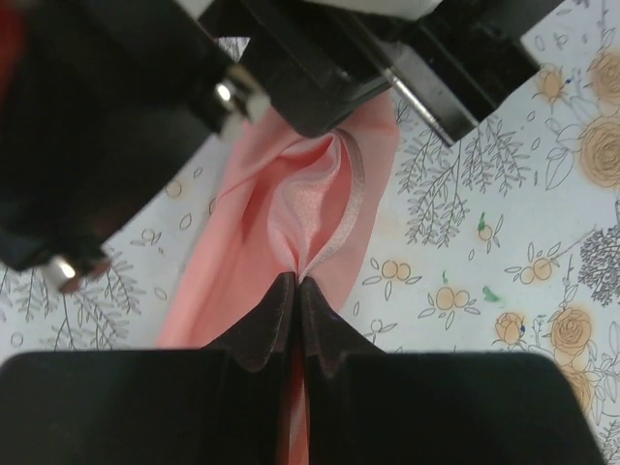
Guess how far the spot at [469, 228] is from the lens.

210 mm

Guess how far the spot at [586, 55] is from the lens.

210 mm

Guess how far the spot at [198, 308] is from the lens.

187 mm

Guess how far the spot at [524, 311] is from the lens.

217 mm

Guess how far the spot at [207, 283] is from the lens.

186 mm

